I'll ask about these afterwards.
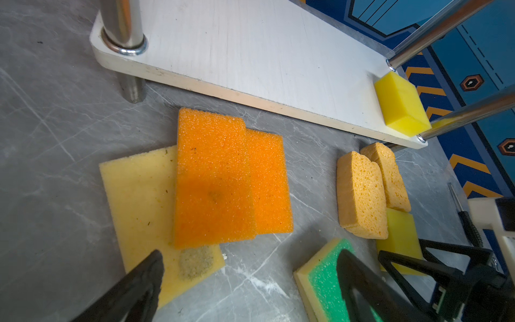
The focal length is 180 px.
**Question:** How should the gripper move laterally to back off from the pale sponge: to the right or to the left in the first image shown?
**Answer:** right

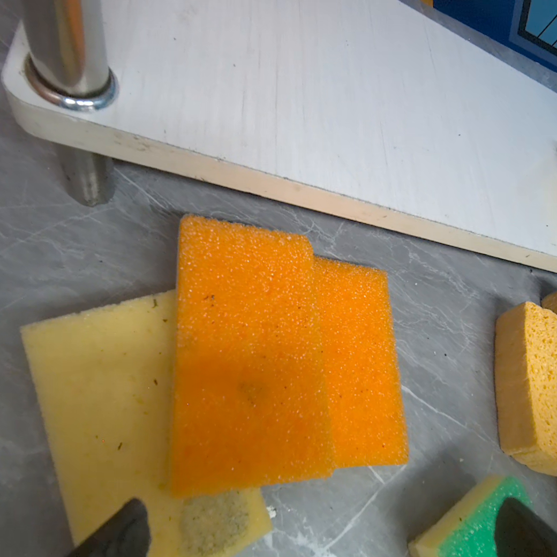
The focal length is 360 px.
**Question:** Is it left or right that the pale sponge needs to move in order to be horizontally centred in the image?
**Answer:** right

